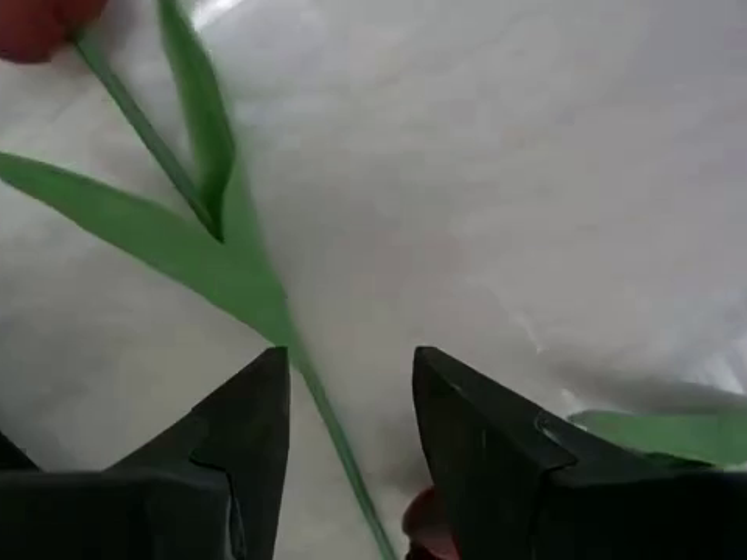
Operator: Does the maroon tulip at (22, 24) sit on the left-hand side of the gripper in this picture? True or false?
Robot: True.
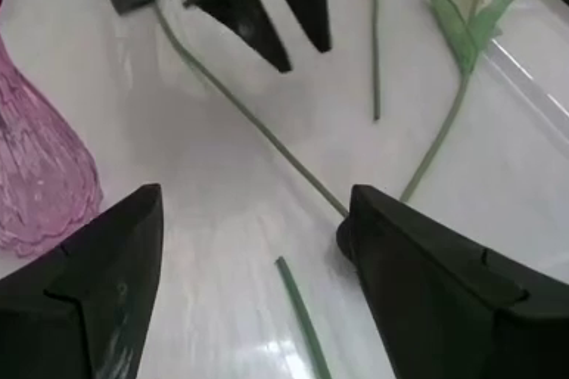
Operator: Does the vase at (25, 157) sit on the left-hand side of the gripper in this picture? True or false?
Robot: True.
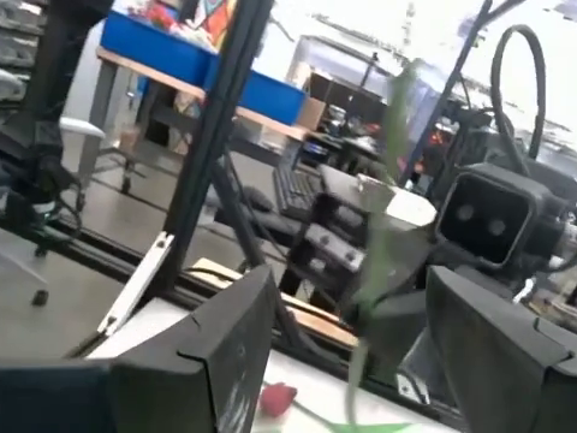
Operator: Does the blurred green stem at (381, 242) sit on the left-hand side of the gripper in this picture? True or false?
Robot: False.
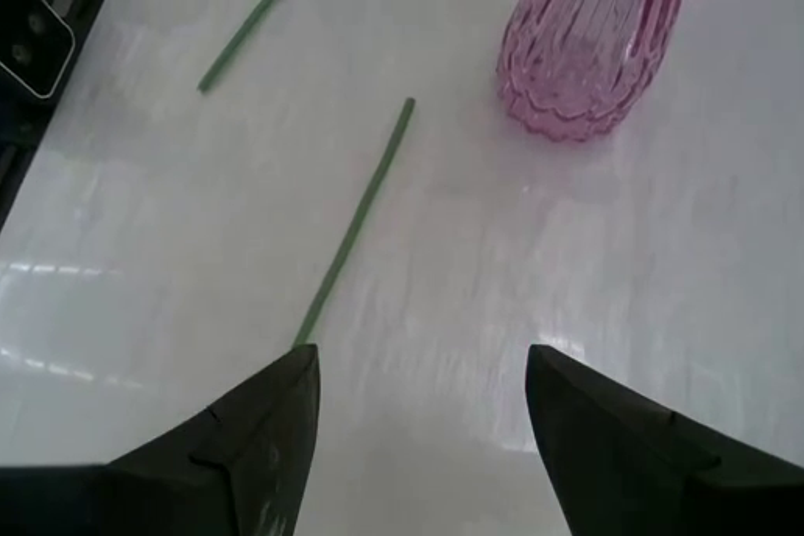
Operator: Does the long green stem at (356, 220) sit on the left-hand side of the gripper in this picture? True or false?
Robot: True.
